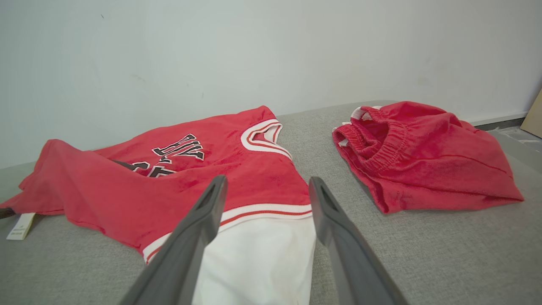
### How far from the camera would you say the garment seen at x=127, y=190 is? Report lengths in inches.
I'd estimate 8 inches.

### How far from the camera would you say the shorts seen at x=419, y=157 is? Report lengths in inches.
I'd estimate 8 inches.

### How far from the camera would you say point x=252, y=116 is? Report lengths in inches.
I'd estimate 14 inches.

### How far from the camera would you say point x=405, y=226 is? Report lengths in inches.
I'd estimate 7 inches.

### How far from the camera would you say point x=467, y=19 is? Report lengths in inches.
I'd estimate 24 inches.

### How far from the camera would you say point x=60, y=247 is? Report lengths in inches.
I'd estimate 8 inches.

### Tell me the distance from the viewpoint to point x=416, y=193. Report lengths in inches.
Maybe 7 inches.

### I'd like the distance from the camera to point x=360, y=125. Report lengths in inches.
I'd estimate 10 inches.

